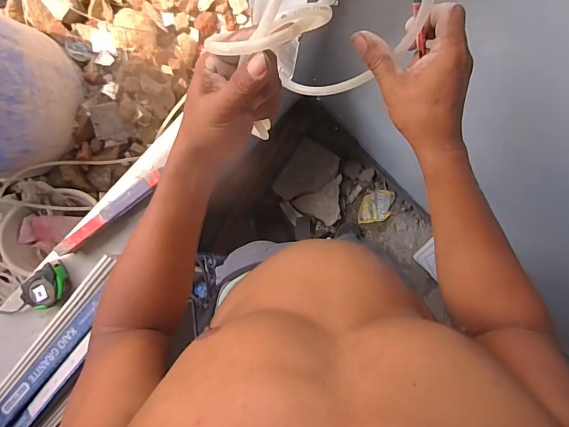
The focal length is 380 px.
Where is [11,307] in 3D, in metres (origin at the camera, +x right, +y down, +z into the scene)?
(-0.571, 0.197, 0.806)

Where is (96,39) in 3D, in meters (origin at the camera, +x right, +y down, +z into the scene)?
(-0.603, -0.558, 1.242)

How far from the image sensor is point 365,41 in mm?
341

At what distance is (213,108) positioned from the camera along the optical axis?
321 mm

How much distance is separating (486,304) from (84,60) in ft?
4.45

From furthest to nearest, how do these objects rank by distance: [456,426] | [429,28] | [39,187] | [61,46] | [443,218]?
[61,46] > [39,187] > [443,218] > [429,28] > [456,426]

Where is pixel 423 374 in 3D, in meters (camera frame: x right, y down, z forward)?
(0.088, 0.102, 0.237)

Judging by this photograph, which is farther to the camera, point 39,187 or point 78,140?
point 78,140

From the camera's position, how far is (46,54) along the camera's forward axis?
1104 mm

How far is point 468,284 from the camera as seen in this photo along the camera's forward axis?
0.38 m

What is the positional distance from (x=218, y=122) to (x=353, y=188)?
1.06 metres

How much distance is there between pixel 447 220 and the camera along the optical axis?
371 mm

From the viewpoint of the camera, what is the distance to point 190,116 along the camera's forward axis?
0.34 meters

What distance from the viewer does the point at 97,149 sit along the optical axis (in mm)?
1226

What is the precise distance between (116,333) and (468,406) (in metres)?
0.32

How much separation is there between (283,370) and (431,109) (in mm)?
247

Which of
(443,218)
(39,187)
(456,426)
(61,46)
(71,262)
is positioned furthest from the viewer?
(61,46)

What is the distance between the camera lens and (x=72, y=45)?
1.23m

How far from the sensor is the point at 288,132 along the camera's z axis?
1222 mm

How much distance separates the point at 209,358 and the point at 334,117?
115.1cm

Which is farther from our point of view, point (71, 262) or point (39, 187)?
point (39, 187)

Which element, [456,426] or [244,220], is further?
[244,220]

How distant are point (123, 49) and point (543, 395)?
53.67 inches
